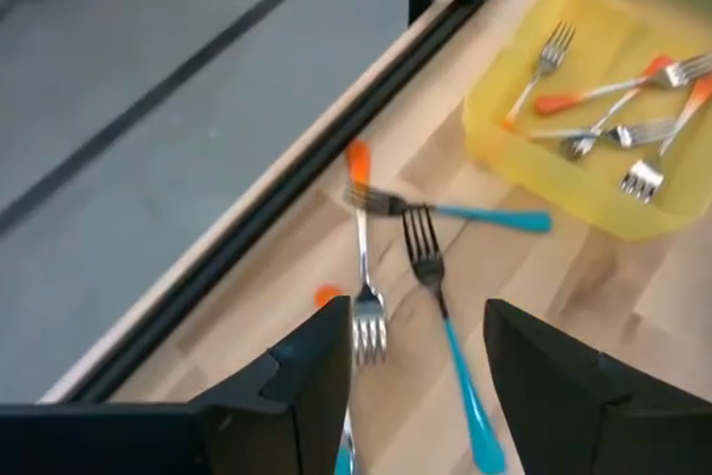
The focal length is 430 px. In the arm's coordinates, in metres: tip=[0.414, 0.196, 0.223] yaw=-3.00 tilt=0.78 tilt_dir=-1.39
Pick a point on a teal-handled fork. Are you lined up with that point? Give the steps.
Teal-handled fork: pixel (450, 335)
Going straight down, the gripper lands at: (408, 394)
Error right in the picture ~ 0.033 m
Error up in the picture ~ 0.041 m
Picture right, in the arm's axes = (cos(yaw), sin(yaw)) = (cos(-3.00), sin(-3.00)) = (-0.990, -0.141)
Picture up, in the arm's axes = (-sin(yaw), cos(yaw)) = (0.141, -0.990)
Move = error right * picture right + error up * picture up = 0.033 * (-0.990, -0.141) + 0.041 * (0.141, -0.990) = (-0.027, -0.045) m
New position = tip + move = (0.414, 0.196) + (-0.027, -0.045) = (0.387, 0.151) m
Length of the move = sqrt((-0.027)**2 + (-0.045)**2) = 0.052 m
Lined up (within 0.02 m)? 0.052 >= 0.02, so no
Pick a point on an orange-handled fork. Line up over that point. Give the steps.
Orange-handled fork: pixel (365, 251)
Going straight down, the gripper lands at: (408, 394)
Error right in the picture ~ -0.032 m
Error up in the picture ~ 0.112 m
Picture right, in the arm's axes = (cos(yaw), sin(yaw)) = (cos(-3.00), sin(-3.00)) = (-0.990, -0.141)
Picture up, in the arm's axes = (-sin(yaw), cos(yaw)) = (0.141, -0.990)
Move = error right * picture right + error up * picture up = -0.032 * (-0.990, -0.141) + 0.112 * (0.141, -0.990) = (0.047, -0.106) m
New position = tip + move = (0.414, 0.196) + (0.047, -0.106) = (0.461, 0.090) m
Length of the move = sqrt(0.047**2 + (-0.106)**2) = 0.116 m
Already lined up (within 0.02 m)? 0.116 >= 0.02, so no
